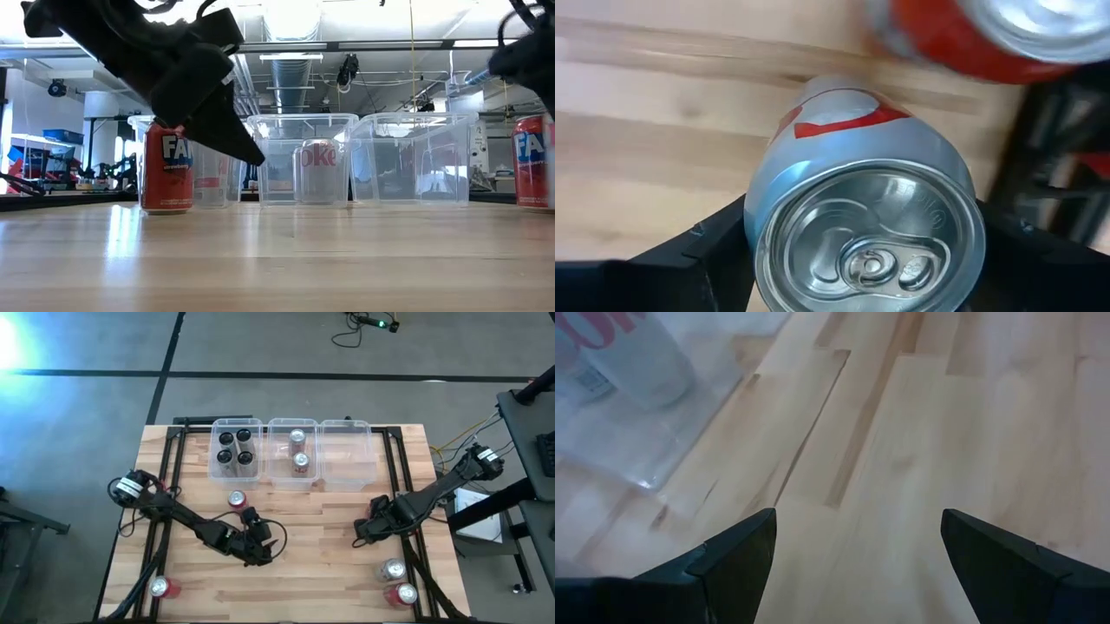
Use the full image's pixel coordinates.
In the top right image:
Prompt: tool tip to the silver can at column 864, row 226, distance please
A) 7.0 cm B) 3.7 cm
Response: B) 3.7 cm

